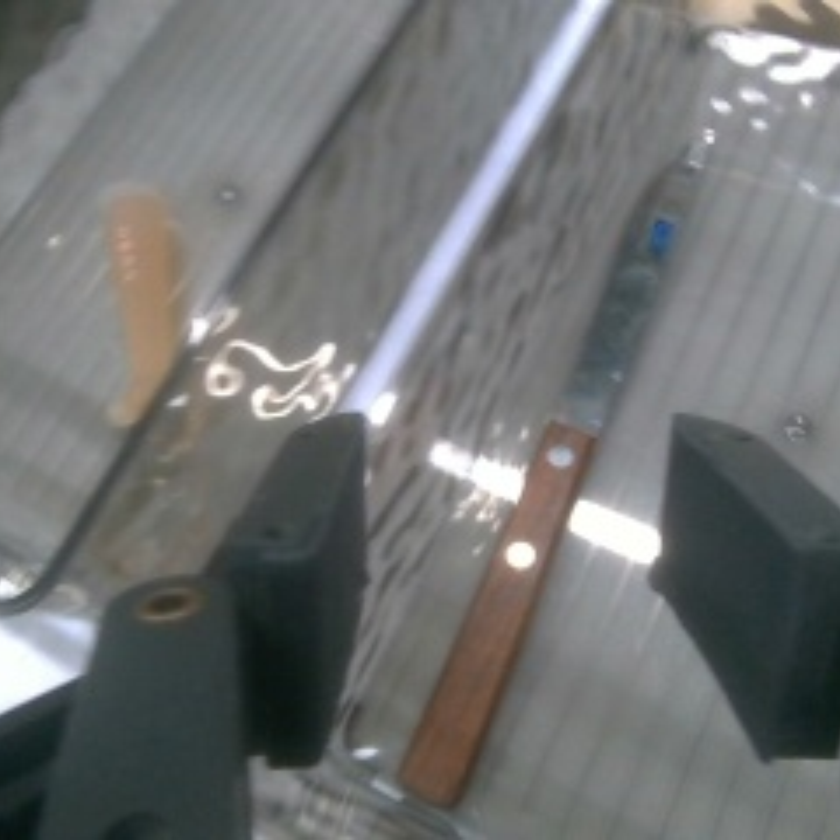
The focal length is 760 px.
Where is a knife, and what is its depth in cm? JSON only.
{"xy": [449, 736], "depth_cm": 18.3}
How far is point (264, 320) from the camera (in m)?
0.17
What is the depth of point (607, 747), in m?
0.18
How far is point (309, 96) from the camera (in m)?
0.27
